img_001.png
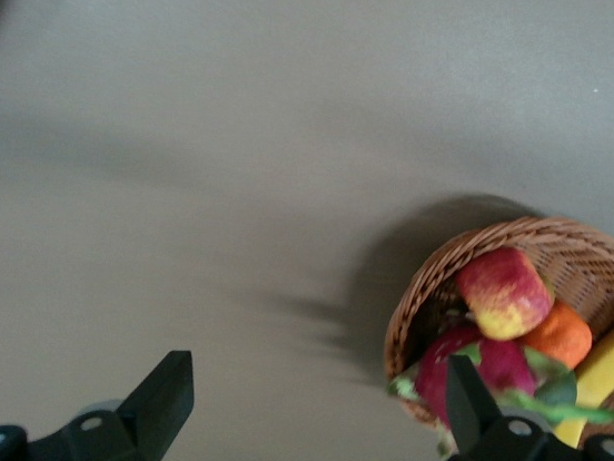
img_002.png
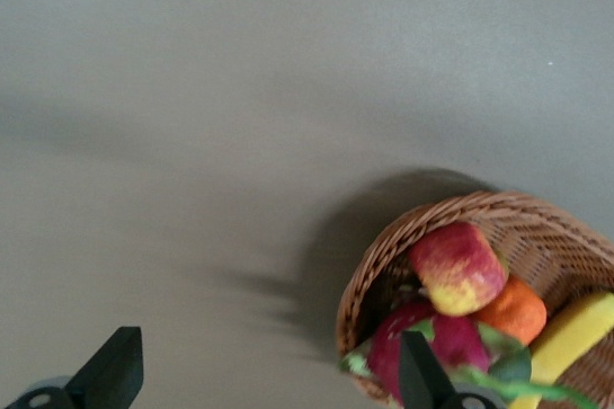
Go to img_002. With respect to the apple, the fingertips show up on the left side of the frame.
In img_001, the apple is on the right.
